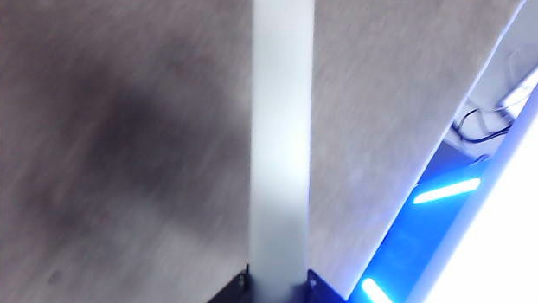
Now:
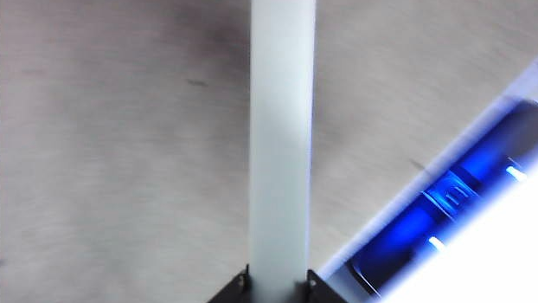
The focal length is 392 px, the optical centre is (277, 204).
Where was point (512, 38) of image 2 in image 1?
[374, 157]
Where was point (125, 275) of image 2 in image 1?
out of view
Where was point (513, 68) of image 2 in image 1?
[383, 186]
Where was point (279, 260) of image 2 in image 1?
moved
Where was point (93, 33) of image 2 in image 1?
out of view
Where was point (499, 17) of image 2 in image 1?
[356, 139]
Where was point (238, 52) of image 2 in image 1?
[91, 230]
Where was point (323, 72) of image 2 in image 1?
[194, 230]
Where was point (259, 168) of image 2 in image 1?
moved
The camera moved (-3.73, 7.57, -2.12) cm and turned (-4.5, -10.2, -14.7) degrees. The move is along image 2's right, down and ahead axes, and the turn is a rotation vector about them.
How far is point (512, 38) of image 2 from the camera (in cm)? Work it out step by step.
Match in image 1: (374, 157)
Lens distortion: small
With the camera's turn undone = (374, 157) rotated by (4.5, 10.2, 14.7) degrees = (467, 159)
Parallax in y = 159 − 38 = 121 px
Pixels from centre = 159 − 204 = -45 px
Depth = (focal length × move down − pixels from centre × move ahead) ÷ parallax = (392 × 7.57 − (-45) × (-2.12)) ÷ 121 = (2967.44 − 95.4) ÷ 121 = 2872.04 ÷ 121 = 23.7 cm
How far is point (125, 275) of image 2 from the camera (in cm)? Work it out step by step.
Match in image 1: out of view, so can't triangulate
Depth by eye ≈ 28.6 cm
